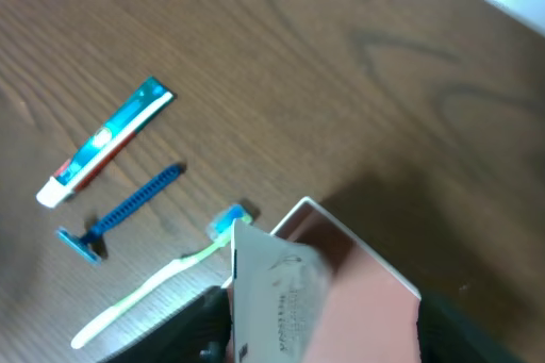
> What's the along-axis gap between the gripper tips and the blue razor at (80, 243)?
17.7 cm.
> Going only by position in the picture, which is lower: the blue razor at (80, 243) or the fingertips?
The fingertips.
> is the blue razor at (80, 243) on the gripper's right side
No.
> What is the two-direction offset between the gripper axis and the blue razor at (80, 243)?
Left: 20.8 cm, down: 9.3 cm.
